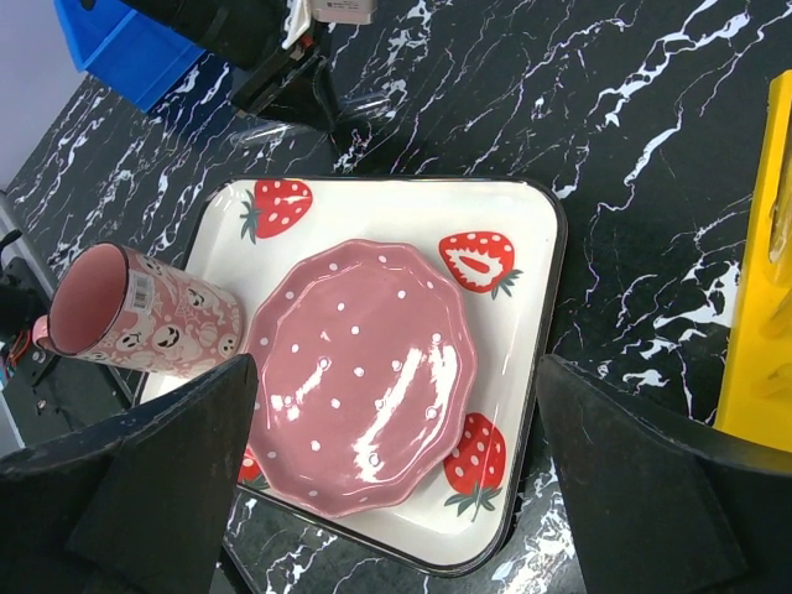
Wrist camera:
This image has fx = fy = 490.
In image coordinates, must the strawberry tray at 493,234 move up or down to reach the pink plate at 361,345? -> down
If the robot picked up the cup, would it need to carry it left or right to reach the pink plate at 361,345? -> right
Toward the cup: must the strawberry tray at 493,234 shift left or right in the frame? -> left
